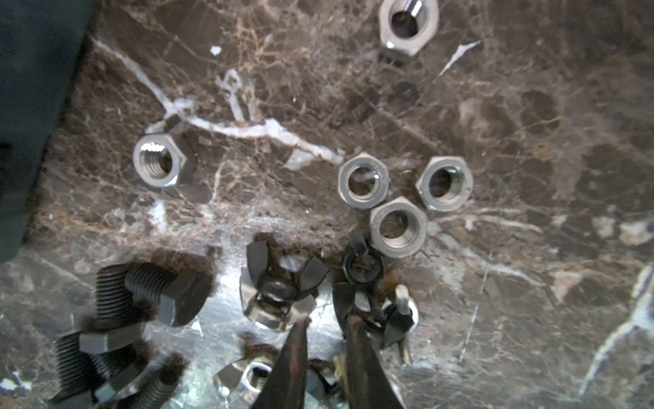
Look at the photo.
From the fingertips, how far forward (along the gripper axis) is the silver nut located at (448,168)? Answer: 0.029 m
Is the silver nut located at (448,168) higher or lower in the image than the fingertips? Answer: higher
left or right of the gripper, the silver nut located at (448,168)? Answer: right
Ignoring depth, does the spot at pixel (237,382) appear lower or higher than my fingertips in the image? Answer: lower
